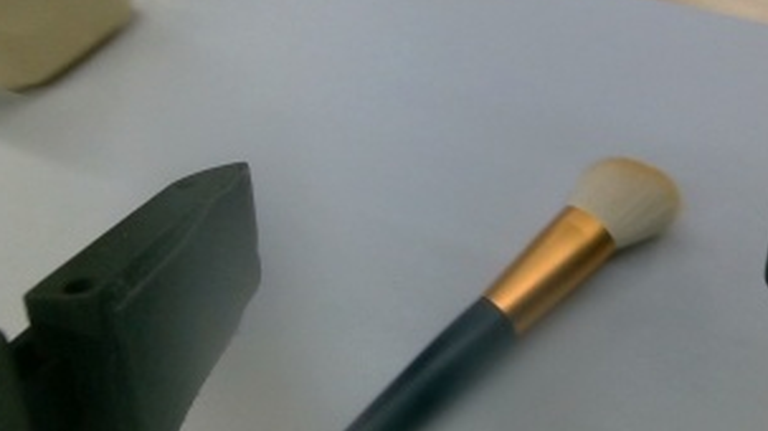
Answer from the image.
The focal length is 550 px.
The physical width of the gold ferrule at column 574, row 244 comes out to 0.8 in.
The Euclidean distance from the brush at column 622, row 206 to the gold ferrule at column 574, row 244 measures 0.9 in.
